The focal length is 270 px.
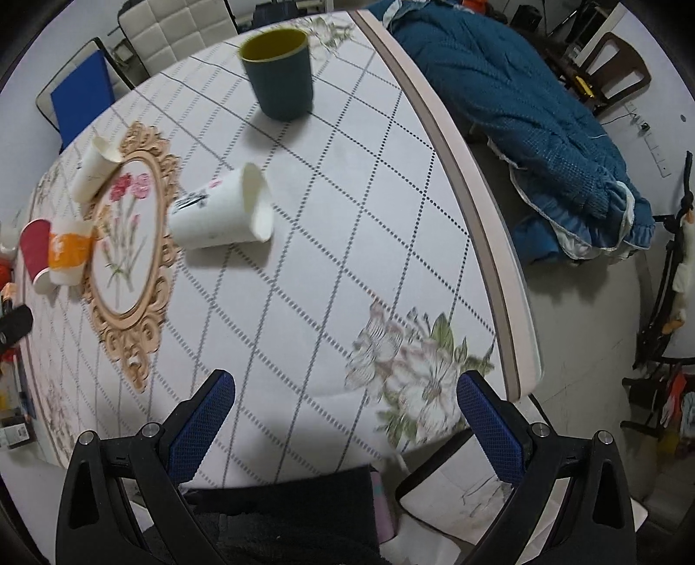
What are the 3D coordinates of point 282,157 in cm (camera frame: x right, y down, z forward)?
(-6.8, -15.2, 26.2)

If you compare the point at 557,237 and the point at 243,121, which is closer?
the point at 243,121

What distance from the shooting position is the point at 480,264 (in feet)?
0.833

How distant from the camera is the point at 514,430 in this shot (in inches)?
2.58

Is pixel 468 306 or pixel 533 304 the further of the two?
pixel 533 304

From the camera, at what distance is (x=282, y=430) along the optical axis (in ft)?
0.784

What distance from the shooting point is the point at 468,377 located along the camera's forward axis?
102mm

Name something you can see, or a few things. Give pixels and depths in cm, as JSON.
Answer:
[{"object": "upright dark teal plastic cup", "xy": [278, 72], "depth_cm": 18.2}]

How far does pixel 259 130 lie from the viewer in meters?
0.266

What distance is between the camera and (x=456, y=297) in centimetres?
25.1

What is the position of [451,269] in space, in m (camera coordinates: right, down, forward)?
(0.107, -0.026, 0.253)

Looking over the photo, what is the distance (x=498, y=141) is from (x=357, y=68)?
73.4cm

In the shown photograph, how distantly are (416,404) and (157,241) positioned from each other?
0.338 meters

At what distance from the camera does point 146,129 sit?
10.56 inches

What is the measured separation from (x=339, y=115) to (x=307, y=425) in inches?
13.50

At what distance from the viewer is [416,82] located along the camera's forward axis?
0.271 m

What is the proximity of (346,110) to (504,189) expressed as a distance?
1.058 meters
